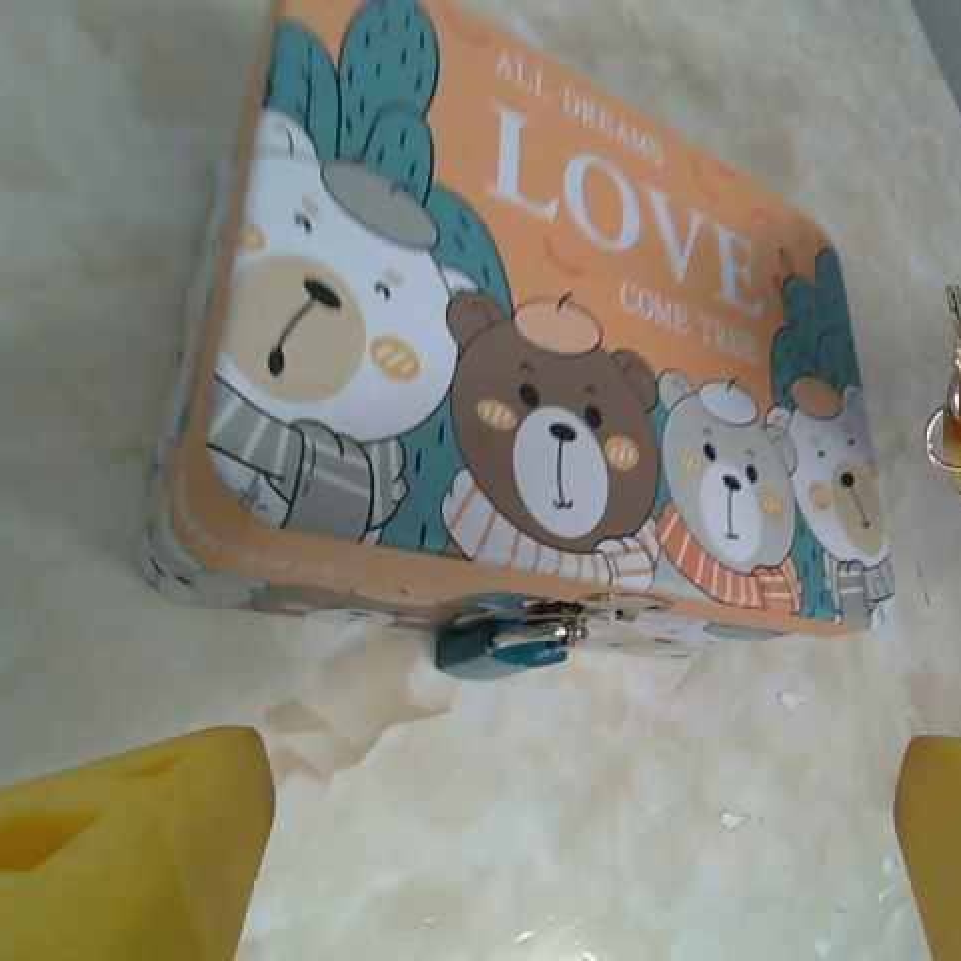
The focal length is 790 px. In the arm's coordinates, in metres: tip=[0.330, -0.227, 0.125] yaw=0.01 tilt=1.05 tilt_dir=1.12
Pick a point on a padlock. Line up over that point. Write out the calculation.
Padlock: at (513, 637)
Where the gripper would land: (281, 808)
Error right in the picture ≈ 0.037 m
Error up in the picture ≈ 0.038 m
Picture right, in the arm's axes = (cos(yaw), sin(yaw)) = (cos(0.01), sin(0.01)) = (1.000, 0.010)
Picture up, in the arm's axes = (-sin(yaw), cos(yaw)) = (-0.010, 1.000)
Move = error right * picture right + error up * picture up = 0.037 * (1.000, 0.010) + 0.038 * (-0.010, 1.000) = (0.037, 0.038) m
New position = tip + move = (0.330, -0.227) + (0.037, 0.038) = (0.367, -0.189) m
Distance to move = sqrt(0.037^2 + 0.038^2) = 0.053 m
Already lined up (within 0.02 m)? 0.053 >= 0.02, so no
